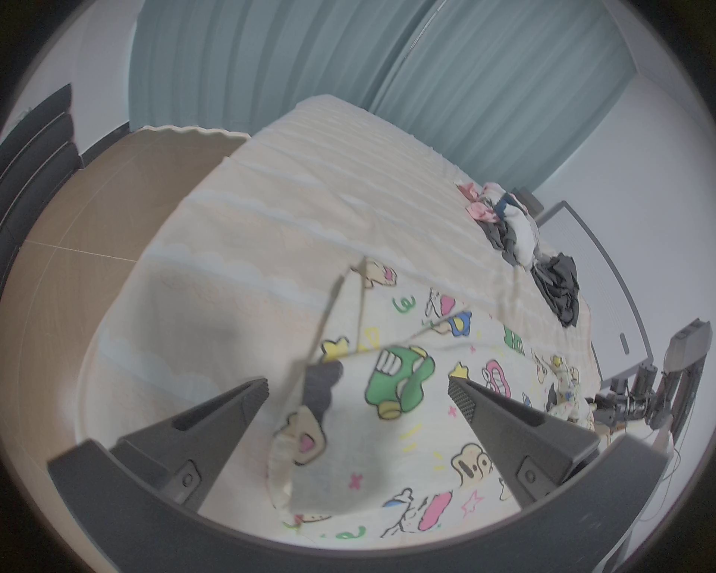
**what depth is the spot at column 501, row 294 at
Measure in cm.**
29.4

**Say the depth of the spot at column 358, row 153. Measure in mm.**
348

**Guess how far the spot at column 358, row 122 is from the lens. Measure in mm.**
532

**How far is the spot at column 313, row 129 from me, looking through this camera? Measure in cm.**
34.2

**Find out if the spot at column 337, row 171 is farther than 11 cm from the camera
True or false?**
true

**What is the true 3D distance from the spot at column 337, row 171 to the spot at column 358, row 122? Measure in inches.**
18.0

